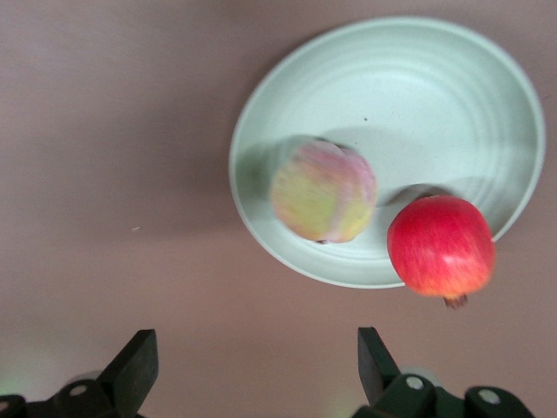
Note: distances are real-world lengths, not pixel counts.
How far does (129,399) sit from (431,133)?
251mm

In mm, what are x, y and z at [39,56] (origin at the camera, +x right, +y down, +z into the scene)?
(-188, -119, 266)

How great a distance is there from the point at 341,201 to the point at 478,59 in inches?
5.03

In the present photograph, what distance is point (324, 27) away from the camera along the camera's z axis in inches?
9.02

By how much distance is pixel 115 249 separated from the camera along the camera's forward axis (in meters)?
0.38

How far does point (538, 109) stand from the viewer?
0.742ft

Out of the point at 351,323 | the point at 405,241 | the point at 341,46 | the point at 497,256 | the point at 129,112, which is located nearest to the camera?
the point at 341,46

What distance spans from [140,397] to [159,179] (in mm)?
218

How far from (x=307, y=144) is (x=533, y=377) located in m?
0.41

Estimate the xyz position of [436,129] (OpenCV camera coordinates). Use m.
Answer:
(0.119, -0.060, 0.255)

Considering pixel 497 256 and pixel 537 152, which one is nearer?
pixel 537 152

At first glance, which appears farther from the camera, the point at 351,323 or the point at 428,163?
the point at 351,323

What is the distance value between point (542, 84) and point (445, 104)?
6.3cm

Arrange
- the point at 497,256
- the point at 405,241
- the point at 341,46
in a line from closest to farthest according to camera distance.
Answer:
the point at 341,46 → the point at 405,241 → the point at 497,256

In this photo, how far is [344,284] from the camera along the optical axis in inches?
12.82

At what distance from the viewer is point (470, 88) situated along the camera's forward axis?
9.20 inches

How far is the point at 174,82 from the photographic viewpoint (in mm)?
263

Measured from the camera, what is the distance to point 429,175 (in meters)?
0.28

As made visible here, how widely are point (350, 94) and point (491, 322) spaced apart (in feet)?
0.98

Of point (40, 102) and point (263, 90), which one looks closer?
point (263, 90)

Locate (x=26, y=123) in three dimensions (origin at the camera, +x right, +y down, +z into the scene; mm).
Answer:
(-224, -76, 301)

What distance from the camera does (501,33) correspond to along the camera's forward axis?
0.22m

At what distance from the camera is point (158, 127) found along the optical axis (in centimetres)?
28.6
